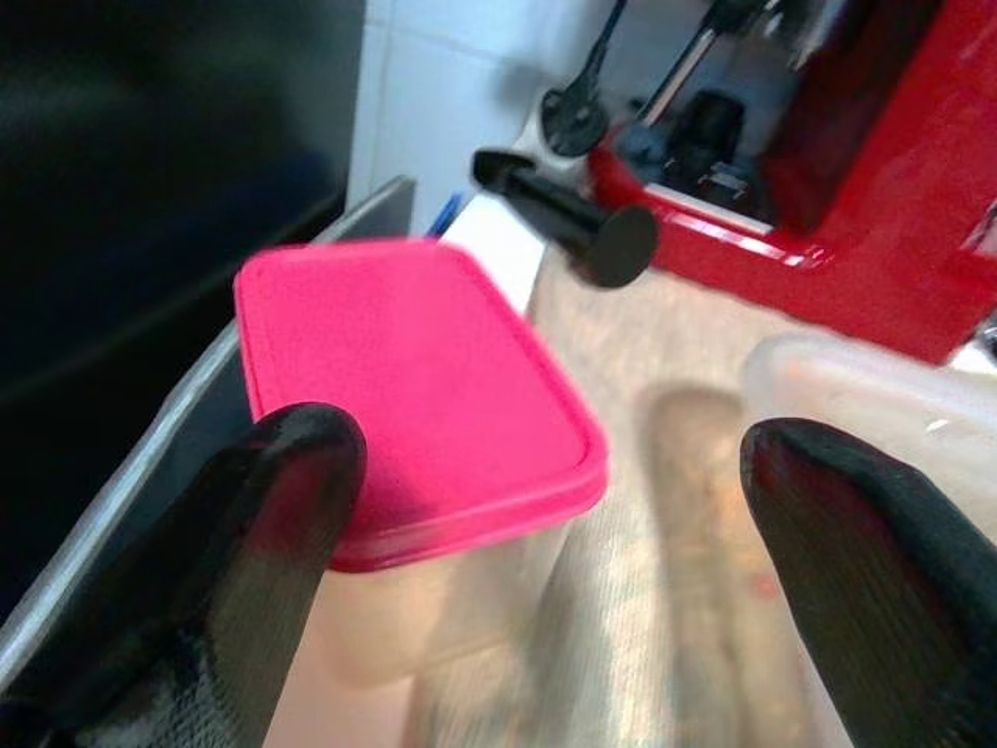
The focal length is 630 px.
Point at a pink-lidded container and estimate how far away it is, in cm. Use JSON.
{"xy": [396, 334], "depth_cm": 15.1}
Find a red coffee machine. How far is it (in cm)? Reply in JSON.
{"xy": [852, 226], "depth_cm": 34.5}
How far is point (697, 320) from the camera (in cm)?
34.1
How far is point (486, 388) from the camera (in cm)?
14.0
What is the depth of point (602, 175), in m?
0.399
